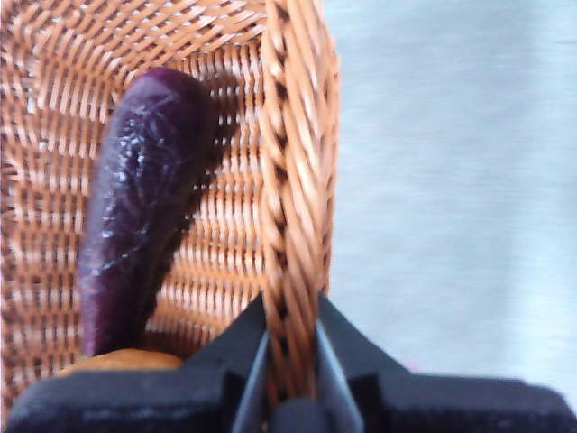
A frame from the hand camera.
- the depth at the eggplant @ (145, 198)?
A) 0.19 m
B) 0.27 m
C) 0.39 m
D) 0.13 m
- A
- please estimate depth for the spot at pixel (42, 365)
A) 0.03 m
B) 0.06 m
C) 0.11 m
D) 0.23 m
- D
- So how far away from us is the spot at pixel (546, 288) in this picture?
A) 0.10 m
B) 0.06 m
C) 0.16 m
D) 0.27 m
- D
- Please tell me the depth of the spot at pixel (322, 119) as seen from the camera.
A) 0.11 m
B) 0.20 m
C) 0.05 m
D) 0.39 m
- A
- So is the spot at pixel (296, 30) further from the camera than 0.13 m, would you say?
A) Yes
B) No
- B
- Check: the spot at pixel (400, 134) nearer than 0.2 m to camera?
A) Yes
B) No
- B
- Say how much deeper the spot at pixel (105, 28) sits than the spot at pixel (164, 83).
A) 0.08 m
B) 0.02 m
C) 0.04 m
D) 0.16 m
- C
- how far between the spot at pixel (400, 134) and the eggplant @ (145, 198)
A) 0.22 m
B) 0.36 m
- A
